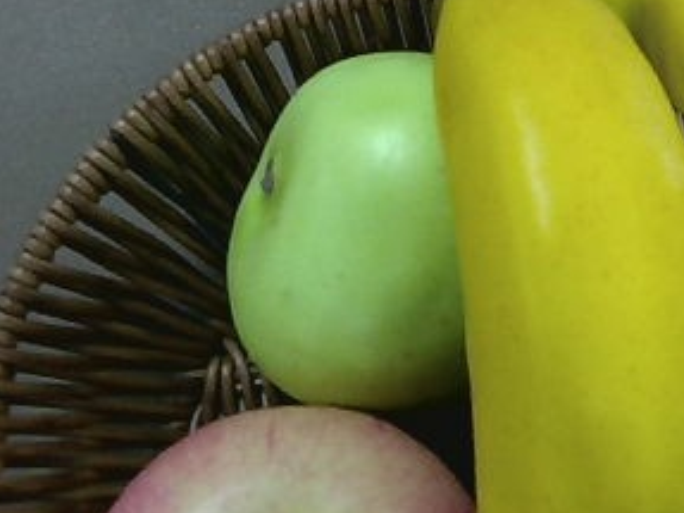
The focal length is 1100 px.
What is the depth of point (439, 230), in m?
0.203
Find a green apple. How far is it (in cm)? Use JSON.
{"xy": [339, 254], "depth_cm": 20.2}
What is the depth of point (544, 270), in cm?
12.5
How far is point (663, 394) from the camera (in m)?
0.120
